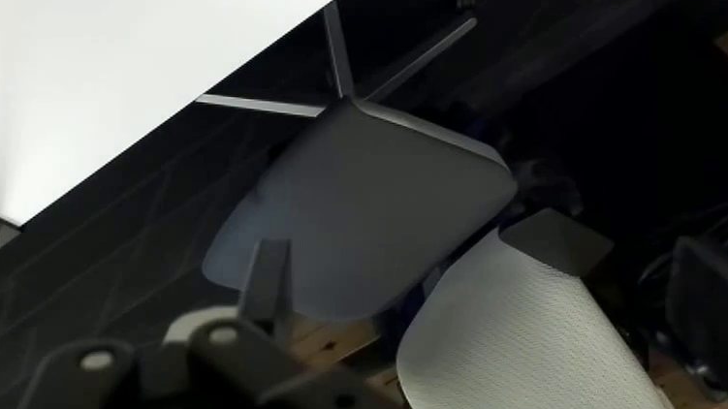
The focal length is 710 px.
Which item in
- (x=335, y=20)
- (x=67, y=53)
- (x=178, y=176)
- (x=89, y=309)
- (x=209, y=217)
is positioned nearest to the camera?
(x=67, y=53)

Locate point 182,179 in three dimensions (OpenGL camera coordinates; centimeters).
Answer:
(-46.5, 6.4, -181.4)

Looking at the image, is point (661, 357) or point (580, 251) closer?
point (580, 251)

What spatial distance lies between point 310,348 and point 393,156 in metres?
1.09

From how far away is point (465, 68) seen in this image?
6.099ft

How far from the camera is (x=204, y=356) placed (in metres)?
0.11

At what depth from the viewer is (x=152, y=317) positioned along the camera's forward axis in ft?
7.36

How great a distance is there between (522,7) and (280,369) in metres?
1.76

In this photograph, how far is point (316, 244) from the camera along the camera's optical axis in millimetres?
1227

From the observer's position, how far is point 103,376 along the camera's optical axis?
103 millimetres

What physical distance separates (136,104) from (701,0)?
1.74 metres

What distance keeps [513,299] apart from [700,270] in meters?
1.13

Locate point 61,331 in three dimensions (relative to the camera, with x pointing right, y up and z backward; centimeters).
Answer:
(-91.4, -38.3, -215.5)

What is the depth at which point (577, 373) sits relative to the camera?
115.7cm

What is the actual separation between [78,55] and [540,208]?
80.9cm

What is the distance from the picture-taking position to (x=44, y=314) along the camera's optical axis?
81.49 inches

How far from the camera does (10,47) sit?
0.57 metres

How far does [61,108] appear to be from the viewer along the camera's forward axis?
0.63 m

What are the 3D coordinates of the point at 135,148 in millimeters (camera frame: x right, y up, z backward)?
(-541, 132, -1666)

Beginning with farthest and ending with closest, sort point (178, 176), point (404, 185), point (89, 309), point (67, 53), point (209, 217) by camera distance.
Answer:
point (89, 309), point (209, 217), point (178, 176), point (404, 185), point (67, 53)

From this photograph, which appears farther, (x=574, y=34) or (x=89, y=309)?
(x=89, y=309)

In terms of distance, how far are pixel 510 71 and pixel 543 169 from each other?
0.67 meters
